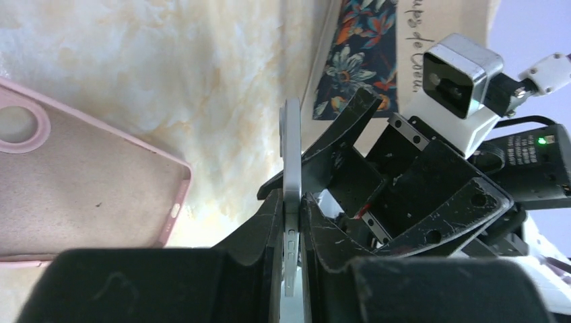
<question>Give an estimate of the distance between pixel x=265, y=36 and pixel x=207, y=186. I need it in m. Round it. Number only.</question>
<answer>0.17</answer>
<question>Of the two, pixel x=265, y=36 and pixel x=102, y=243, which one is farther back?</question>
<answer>pixel x=265, y=36</answer>
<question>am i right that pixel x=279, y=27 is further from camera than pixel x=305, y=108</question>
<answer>No.</answer>
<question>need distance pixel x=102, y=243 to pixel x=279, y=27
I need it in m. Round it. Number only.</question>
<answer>0.28</answer>
